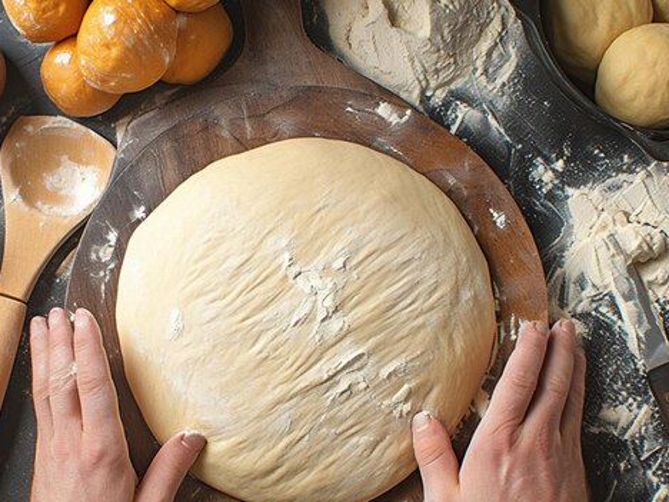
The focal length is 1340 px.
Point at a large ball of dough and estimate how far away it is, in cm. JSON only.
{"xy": [303, 319], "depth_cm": 98.9}
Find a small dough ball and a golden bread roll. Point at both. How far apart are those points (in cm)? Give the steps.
Small dough ball: at (653, 76), depth ≈ 102.1 cm
Golden bread roll: at (72, 83), depth ≈ 104.3 cm
Difference across the image ≈ 44.6 cm
Depth difference = 104.3 − 102.1 = 2.2 cm
Distance = √(difference across the image² + depth difference²) = √(44.6² + 2.2²) = 44.7 cm
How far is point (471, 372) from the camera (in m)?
1.014
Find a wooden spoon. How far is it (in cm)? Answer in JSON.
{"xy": [35, 233], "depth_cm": 109.1}
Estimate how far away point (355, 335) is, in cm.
99.0
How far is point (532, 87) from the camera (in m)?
1.103
